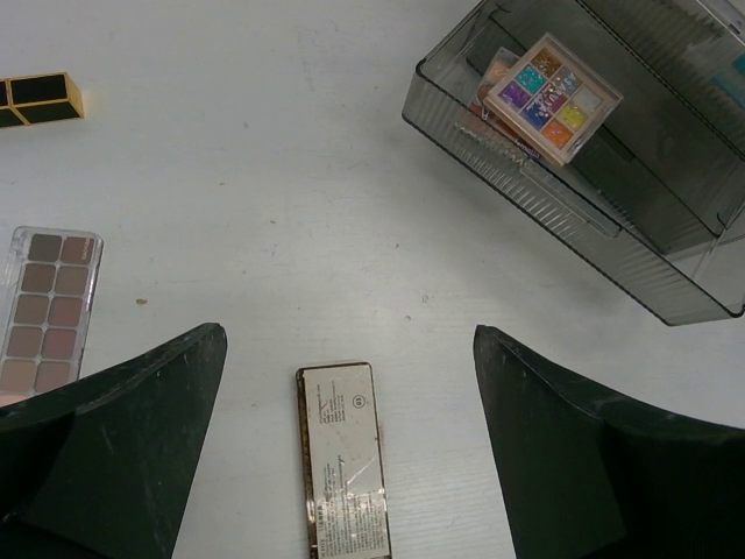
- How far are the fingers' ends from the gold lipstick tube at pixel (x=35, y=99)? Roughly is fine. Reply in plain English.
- I estimate 307mm.
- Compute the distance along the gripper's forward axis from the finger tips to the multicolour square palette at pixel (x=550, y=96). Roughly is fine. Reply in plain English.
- Something like 215mm.
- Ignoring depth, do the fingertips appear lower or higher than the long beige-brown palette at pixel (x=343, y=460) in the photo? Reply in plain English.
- In the photo, the fingertips appear higher than the long beige-brown palette at pixel (x=343, y=460).
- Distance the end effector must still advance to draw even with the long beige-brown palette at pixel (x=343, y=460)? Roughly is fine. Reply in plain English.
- About 18mm along the axis.
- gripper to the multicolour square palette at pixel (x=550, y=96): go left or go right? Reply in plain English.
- Confirmed: right.
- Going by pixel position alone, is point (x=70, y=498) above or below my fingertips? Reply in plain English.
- In the frame, point (x=70, y=498) is below the fingertips.
